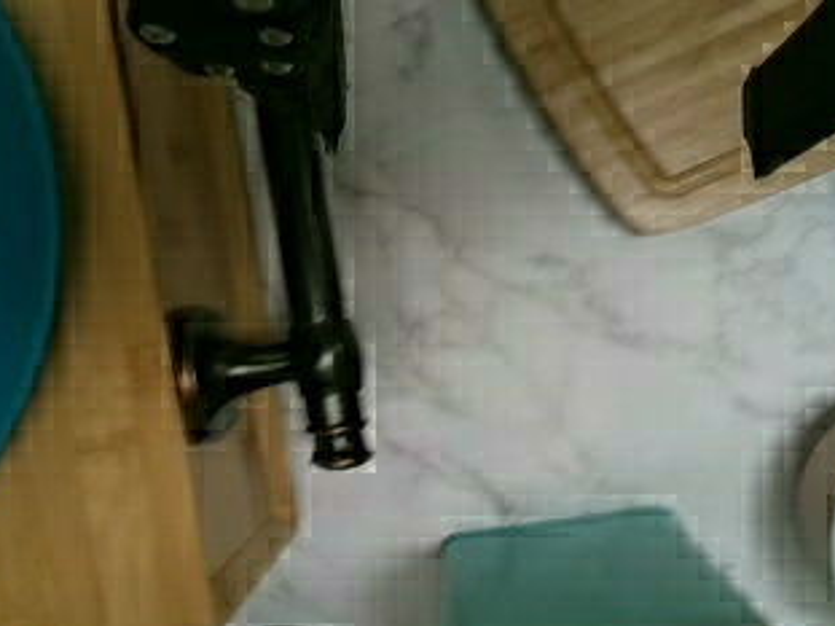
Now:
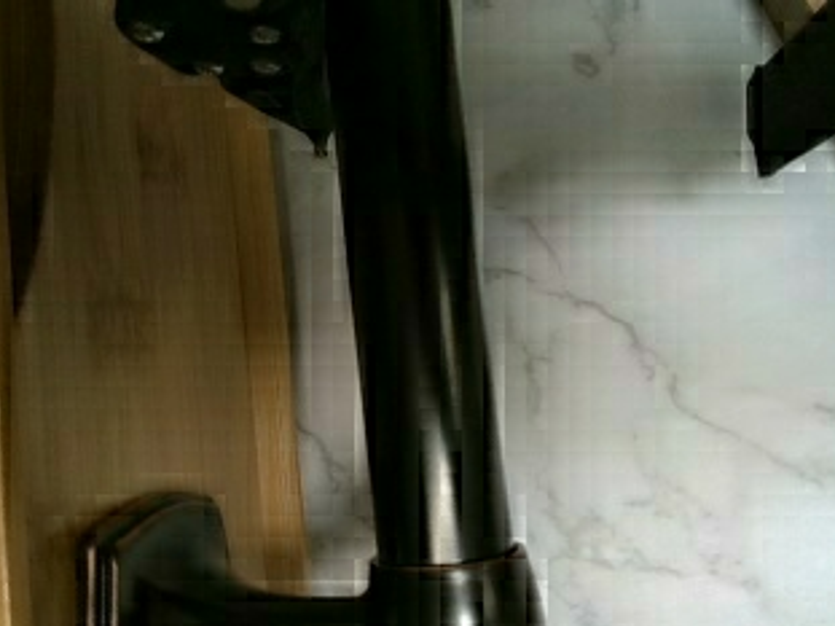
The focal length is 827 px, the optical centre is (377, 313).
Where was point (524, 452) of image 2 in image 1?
[383, 290]
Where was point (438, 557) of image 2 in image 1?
[315, 320]
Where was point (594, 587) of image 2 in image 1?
[421, 357]
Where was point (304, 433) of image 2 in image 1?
[265, 288]
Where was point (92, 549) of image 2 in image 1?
[175, 320]
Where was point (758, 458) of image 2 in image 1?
[500, 285]
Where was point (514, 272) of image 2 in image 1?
[373, 194]
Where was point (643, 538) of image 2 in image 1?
[444, 331]
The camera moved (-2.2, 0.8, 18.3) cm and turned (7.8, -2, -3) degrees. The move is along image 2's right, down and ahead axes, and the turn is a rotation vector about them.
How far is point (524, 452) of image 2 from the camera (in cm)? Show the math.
Match in image 1: (383, 290)
Lens distortion: small
Corrected for the turn = (383, 290) rotated by (-7.8, 2, 3) degrees = (410, 404)
Disparity in x = 410 - 524 = -114 px
Pixels from centre = 410 - 377 = 33 px
Depth = (focal length · move right - pixels from centre · move ahead) / disparity = (827 · (-2.2) - 33 · 18.3) / (-114) = (-1819.4 - 603.9) / (-114) = -2423.3 / (-114) = 21.3 cm
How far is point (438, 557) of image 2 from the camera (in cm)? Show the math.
Match in image 1: (315, 320)
Lens distortion: small
Corrected for the turn = (315, 320) rotated by (-7.8, 2, 3) degrees = (340, 431)
Disparity in y = 431 - 557 = -126 px
Pixels from centre = 431 - 313 = 118 px
Depth = (focal length · move down - pixels from centre · move ahead) / disparity = (827 · 0.8 - 118 · 18.3) / (-126) = (661.6 - 2159.4) / (-126) = -1497.8 / (-126) = 11.9 cm
